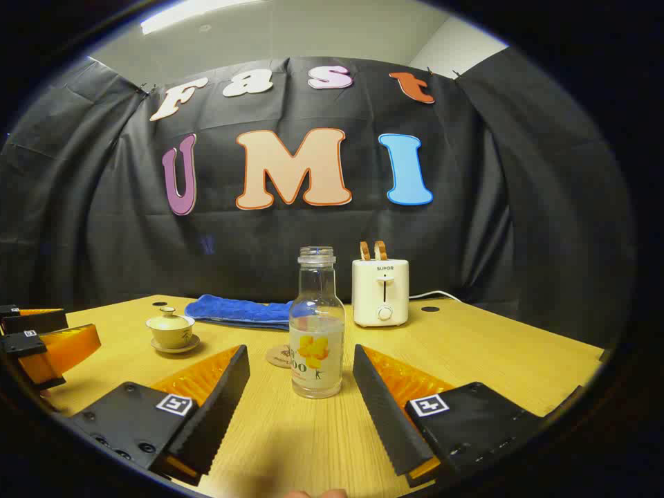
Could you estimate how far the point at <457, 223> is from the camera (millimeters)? 720 mm
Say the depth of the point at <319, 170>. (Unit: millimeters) 693 mm
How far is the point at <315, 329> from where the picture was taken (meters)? 0.212 m
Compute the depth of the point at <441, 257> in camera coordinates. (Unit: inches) 28.6 in
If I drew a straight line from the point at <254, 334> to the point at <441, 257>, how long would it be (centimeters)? 66.3 cm
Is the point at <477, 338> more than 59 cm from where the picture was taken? nope
